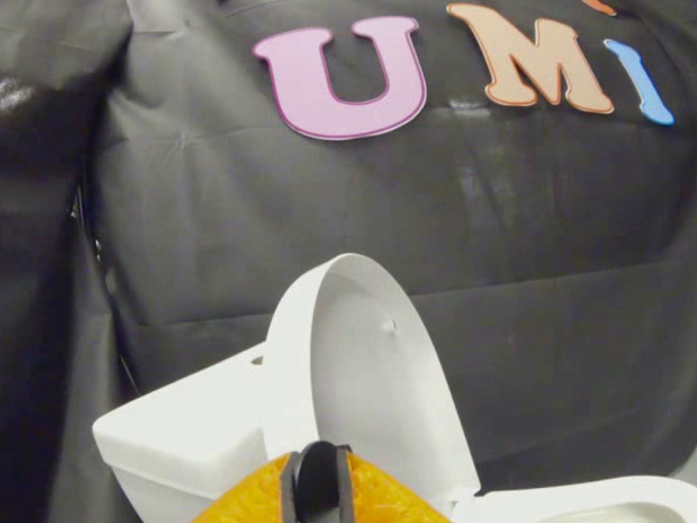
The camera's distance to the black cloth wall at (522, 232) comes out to 0.606m.
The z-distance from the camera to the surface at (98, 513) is 0.239m.
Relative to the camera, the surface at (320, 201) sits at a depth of 0.598m.
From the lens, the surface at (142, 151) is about 0.559m away.
